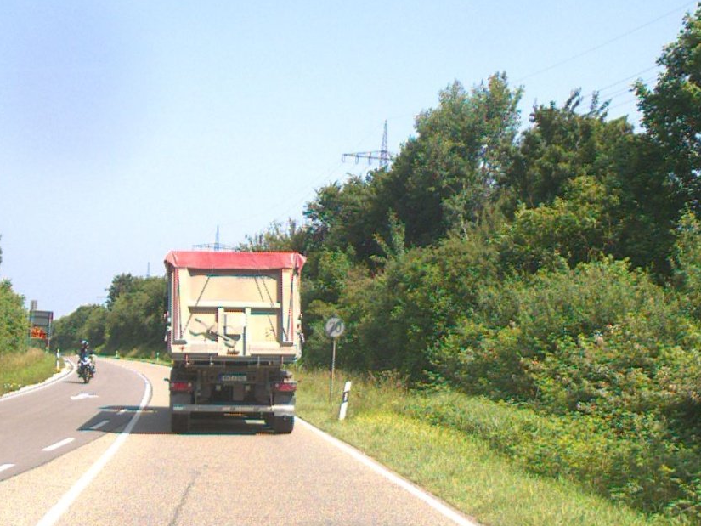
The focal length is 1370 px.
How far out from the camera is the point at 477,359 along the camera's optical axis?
3715 centimetres

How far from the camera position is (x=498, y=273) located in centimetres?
4715

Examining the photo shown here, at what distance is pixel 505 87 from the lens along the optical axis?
7754 cm

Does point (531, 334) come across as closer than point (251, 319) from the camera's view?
No

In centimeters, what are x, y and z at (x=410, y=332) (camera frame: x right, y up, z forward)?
(189, -209, 4325)

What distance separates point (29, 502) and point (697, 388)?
36.5 ft

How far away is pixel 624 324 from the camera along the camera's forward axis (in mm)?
28513

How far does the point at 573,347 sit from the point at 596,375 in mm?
4697

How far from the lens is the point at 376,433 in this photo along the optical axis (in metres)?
25.2

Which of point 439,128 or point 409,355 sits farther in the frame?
point 439,128

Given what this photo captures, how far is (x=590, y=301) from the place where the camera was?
3223cm

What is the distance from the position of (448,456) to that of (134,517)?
782cm

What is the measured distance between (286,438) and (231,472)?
810cm

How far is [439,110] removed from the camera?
258 feet

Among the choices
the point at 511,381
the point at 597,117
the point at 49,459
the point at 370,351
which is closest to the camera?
the point at 49,459

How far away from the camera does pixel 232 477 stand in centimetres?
1755

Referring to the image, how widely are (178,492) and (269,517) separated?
8.34 ft

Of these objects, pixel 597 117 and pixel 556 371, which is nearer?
pixel 556 371

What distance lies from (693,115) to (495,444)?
24.5 meters

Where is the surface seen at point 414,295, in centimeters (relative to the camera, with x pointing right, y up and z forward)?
(212, -105, 4623)

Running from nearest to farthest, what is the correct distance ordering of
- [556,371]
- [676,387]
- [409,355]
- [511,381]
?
[676,387] → [556,371] → [511,381] → [409,355]

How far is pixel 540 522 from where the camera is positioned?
12396 mm

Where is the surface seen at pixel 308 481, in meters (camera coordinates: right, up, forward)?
(-0.52, -2.60, 16.98)
